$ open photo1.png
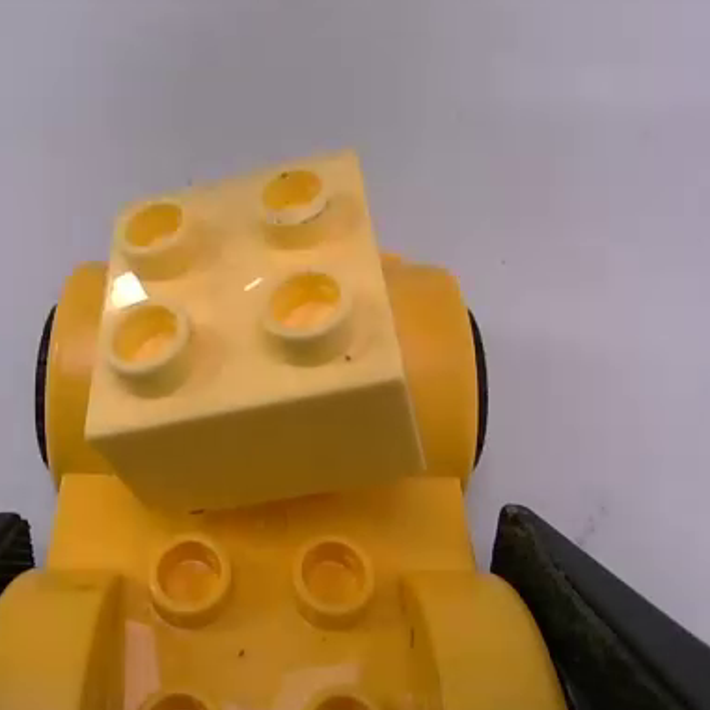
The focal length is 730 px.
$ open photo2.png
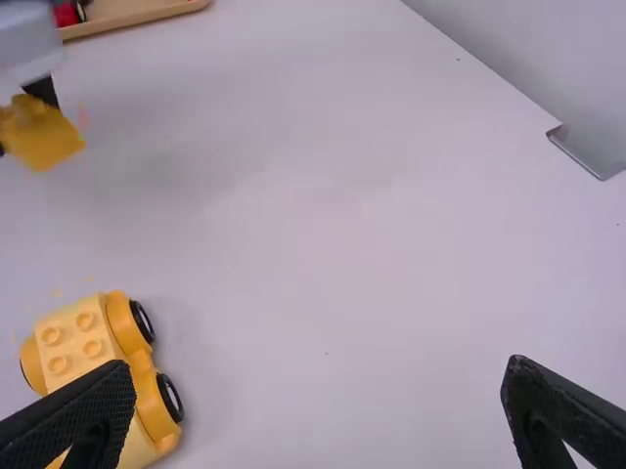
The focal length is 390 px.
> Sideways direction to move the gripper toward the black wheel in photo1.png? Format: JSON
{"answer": "left"}
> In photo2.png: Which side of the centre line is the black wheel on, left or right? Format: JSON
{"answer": "left"}
